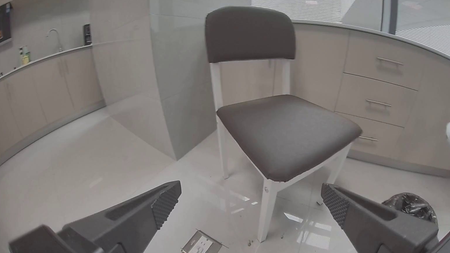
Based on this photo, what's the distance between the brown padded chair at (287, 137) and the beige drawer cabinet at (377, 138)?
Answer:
76.9 cm
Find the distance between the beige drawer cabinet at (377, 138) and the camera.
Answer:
71.9 cm
